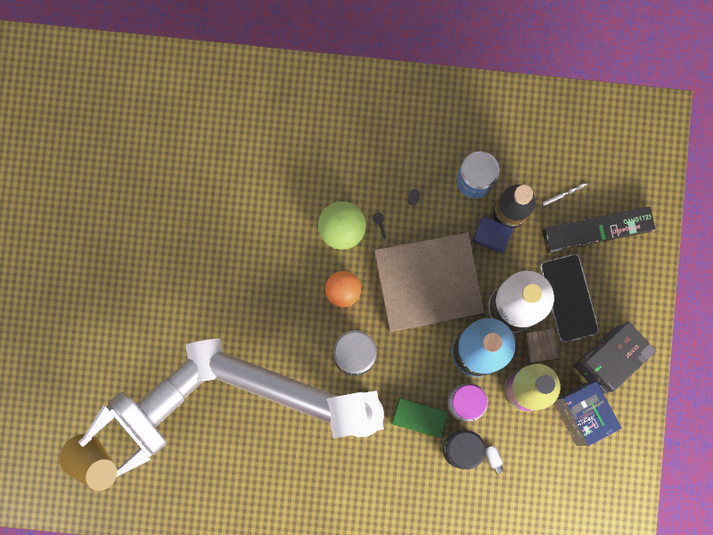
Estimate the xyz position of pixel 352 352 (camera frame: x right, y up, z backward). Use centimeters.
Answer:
(-0.7, -14.5, -294.4)

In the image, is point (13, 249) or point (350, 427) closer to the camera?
point (350, 427)

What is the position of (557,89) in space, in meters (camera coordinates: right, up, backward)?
(0.361, 0.319, -3.106)

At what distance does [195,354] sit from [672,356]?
56.25 inches

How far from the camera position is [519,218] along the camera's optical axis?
2938 millimetres

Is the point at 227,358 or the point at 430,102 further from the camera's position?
the point at 430,102

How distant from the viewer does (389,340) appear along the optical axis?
120.36 inches

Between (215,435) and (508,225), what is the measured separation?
2.077 feet

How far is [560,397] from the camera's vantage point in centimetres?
300.8

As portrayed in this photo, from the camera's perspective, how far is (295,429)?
3040 millimetres

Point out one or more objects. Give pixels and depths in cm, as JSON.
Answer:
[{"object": "box", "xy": [586, 414], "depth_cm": 289.6}, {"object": "jar", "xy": [467, 402], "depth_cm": 295.3}]

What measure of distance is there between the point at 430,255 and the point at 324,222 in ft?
0.646

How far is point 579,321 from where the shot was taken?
3057 mm

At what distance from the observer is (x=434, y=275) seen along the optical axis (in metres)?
3.035

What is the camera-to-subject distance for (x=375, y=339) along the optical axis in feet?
10.029

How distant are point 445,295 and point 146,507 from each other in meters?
0.641

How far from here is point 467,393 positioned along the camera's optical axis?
2.955 metres
